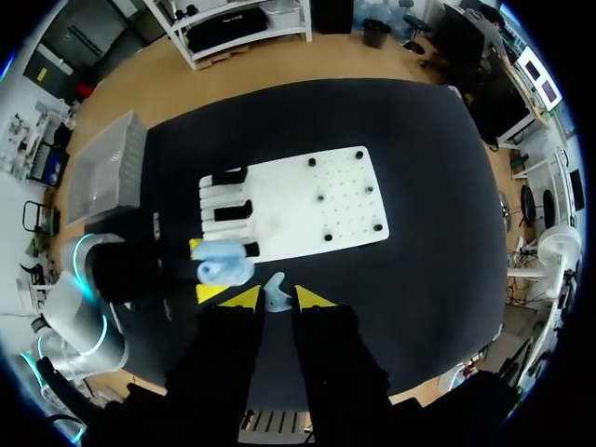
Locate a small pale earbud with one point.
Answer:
(276,291)

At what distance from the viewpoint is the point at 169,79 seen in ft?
4.62

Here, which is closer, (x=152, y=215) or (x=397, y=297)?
(x=397, y=297)

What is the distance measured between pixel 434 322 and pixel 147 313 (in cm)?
57.3

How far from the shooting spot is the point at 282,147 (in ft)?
1.06

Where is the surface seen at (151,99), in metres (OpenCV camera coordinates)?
(-1.376, -1.215, 1.396)

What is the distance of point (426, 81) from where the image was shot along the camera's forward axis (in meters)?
1.08

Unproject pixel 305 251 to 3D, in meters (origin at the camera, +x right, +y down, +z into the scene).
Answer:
(0.030, 0.051, 0.290)

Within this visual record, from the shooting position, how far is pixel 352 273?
0.922 ft

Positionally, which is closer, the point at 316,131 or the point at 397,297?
the point at 397,297

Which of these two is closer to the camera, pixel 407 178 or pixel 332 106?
pixel 407 178

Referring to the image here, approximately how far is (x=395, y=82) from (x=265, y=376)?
2.183 feet

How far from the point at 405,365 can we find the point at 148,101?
2479mm

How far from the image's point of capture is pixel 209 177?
0.33 meters

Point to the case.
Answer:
(224, 270)

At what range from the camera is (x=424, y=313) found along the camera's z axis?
0.25 m

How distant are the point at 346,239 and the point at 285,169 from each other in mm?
147

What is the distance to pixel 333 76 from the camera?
46.45 inches

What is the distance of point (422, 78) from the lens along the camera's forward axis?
1092 millimetres
